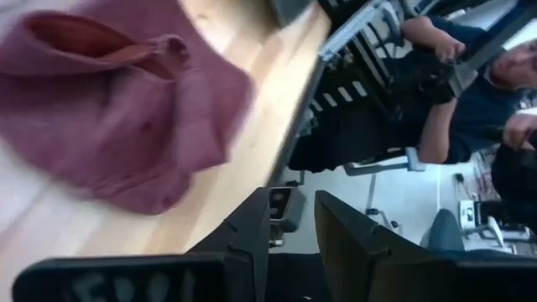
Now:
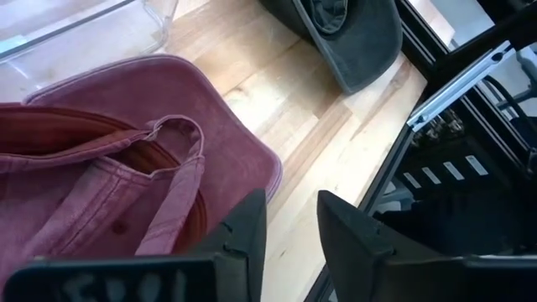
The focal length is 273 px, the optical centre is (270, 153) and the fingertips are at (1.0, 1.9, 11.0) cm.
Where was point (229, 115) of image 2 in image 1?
[203, 38]
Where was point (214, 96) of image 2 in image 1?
[190, 20]
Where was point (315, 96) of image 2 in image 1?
[258, 27]
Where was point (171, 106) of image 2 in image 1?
[160, 25]
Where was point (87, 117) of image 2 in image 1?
[104, 30]
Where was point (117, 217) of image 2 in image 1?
[150, 114]
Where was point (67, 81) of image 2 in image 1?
out of view
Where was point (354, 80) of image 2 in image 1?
[286, 14]
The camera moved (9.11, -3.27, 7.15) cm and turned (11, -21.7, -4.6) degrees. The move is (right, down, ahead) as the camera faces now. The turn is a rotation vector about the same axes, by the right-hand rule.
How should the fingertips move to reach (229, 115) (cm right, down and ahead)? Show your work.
Same point in image 1: (203, 38)
Lens distortion: small
Without the rotation = (203, 38) rotated by (-11, 21.7, 4.6) degrees = (316, 97)
Shift in x = 316 - 229 = 87 px
Pixels from centre = 316 - 270 = 46 px
Depth = (focal length * move right - pixels from centre * move ahead) / shift = (273 * 9.11 - 46 * 7.15) / 87 = (2487.03 - 328.9) / 87 = 2158.13 / 87 = 24.8 cm
Right of the camera = (x - centre x) * depth / focal length = (229 - 270) * 24.8 / 273 = -3.7 cm
Down from the camera = (y - centre y) * depth / focal length = (115 - 153) * 24.8 / 273 = -3.5 cm
Offset = (right, down, depth) - fingertips = (-3.7, -3.5, 24.8) - (1.0, 1.9, 11.0) = (-4.7, -5.4, 13.8) cm
If I closed now, would that point be between the fingertips? no
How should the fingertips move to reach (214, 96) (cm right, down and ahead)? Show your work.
Same point in image 1: (190, 20)
Lens distortion: small
Without the rotation = (190, 20) rotated by (-11, 21.7, 4.6) degrees = (305, 82)
Shift in x = 305 - 214 = 91 px
Pixels from centre = 305 - 270 = 35 px
Depth = (focal length * move right - pixels from centre * move ahead) / shift = (273 * 9.11 - 35 * 7.15) / 91 = (2487.03 - 250.25) / 91 = 2236.78 / 91 = 24.6 cm
Right of the camera = (x - centre x) * depth / focal length = (214 - 270) * 24.6 / 273 = -5.0 cm
Down from the camera = (y - centre y) * depth / focal length = (96 - 153) * 24.6 / 273 = -5.1 cm
Offset = (right, down, depth) - fingertips = (-5.0, -5.1, 24.6) - (1.0, 1.9, 11.0) = (-6.0, -7.0, 13.6) cm
If I closed now, would that point be between the fingertips? no
